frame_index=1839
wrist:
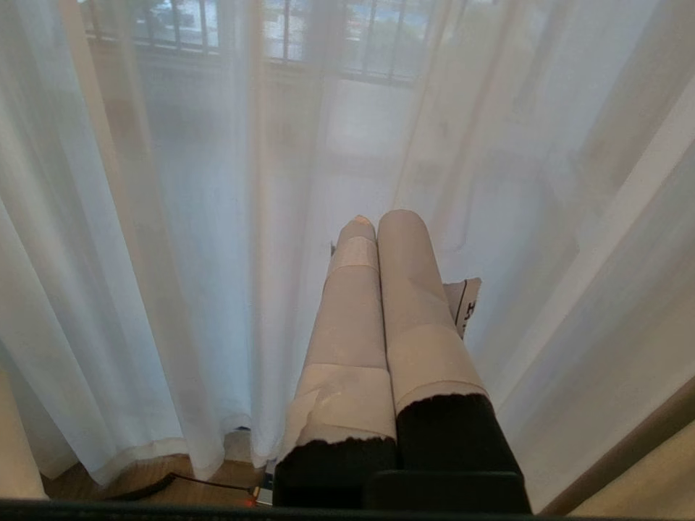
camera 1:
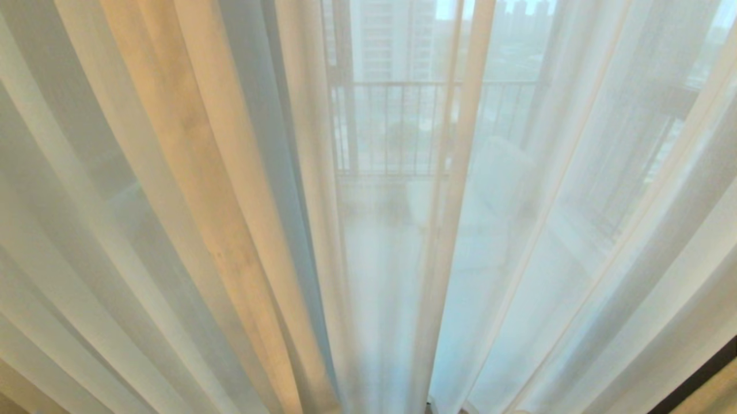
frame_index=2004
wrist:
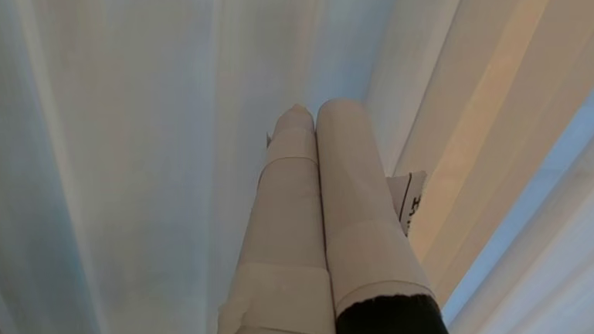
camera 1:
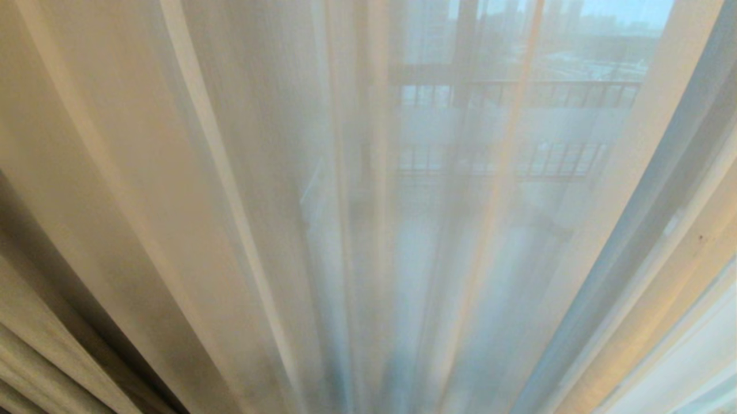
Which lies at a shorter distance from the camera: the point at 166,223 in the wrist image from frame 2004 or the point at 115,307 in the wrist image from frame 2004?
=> The point at 166,223 in the wrist image from frame 2004.
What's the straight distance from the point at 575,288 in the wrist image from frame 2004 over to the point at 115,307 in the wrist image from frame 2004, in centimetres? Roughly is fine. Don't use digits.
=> Seventy-three centimetres.
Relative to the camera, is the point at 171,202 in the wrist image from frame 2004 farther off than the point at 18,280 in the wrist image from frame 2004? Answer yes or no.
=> No.
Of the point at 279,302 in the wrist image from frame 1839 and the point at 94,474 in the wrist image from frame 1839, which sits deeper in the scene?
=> The point at 94,474 in the wrist image from frame 1839.
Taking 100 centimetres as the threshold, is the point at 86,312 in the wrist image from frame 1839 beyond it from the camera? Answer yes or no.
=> No.
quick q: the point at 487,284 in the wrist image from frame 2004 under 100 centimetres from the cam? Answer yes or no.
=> Yes.
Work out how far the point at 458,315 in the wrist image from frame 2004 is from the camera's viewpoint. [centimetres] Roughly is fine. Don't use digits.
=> Eighty-eight centimetres.
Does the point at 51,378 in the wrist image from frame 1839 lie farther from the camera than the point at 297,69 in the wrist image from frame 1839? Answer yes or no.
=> Yes.
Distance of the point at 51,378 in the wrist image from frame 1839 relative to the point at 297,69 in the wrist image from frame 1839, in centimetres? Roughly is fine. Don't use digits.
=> Sixty-eight centimetres.
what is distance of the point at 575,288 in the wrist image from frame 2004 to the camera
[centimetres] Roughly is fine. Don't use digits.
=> Seventy-six centimetres.
